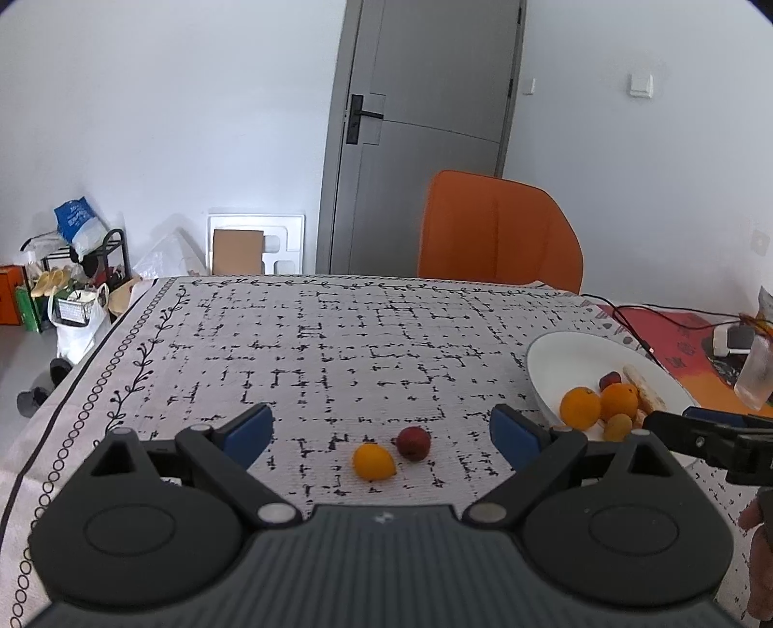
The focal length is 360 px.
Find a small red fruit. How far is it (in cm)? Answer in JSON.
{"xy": [411, 443], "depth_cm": 22.9}
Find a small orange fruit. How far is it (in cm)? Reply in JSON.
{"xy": [580, 404], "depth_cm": 25.9}
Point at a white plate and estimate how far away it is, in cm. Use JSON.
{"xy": [562, 361], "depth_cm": 33.4}
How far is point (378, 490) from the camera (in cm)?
21.0
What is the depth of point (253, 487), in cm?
6.6
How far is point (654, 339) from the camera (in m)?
0.481
